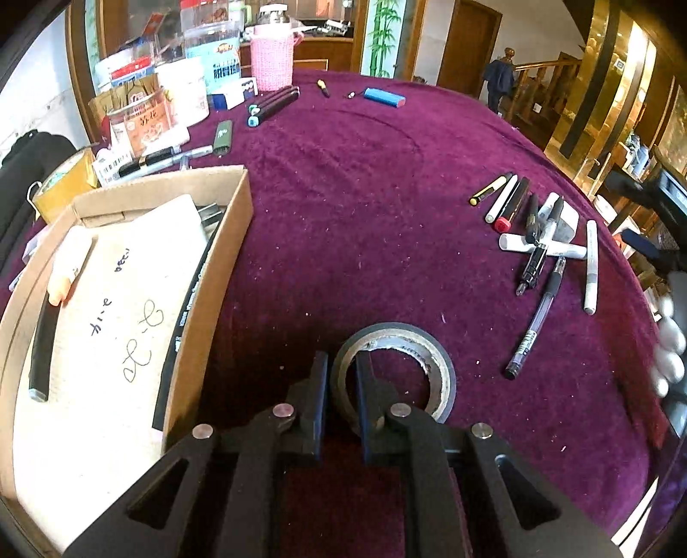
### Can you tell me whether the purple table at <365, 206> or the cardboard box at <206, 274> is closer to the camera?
The cardboard box.

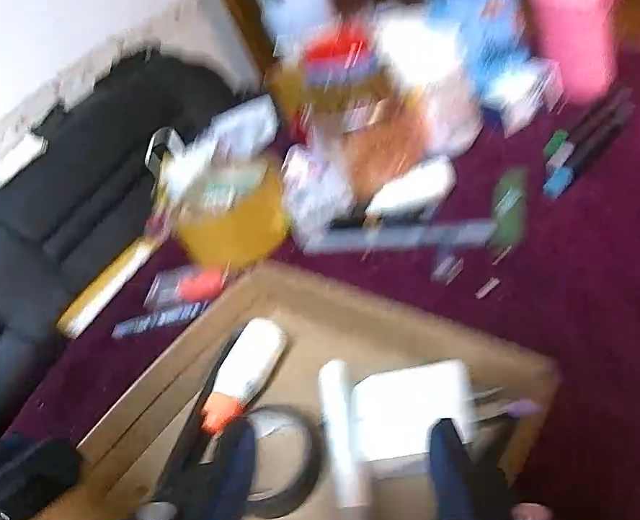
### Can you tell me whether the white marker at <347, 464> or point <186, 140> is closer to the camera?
The white marker at <347, 464>.

